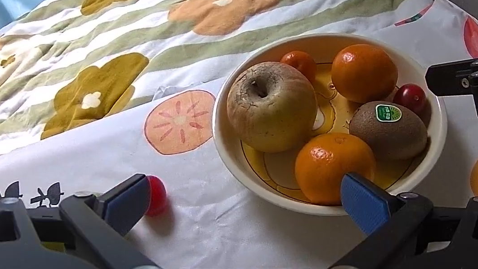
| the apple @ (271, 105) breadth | 72 mm |
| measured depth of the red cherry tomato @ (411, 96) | 263 mm |
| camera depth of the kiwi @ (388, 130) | 240 mm |
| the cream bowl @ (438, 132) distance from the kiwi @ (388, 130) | 46 mm |
